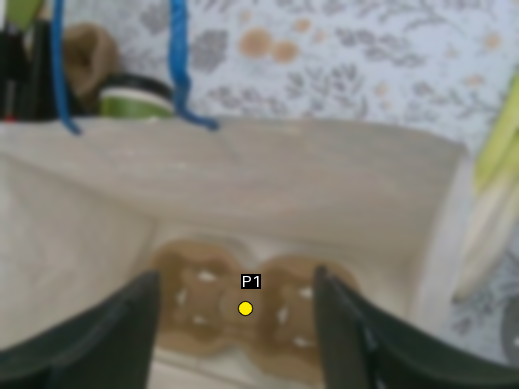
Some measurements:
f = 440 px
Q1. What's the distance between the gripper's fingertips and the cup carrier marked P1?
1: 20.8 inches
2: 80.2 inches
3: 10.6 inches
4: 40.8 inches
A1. 3

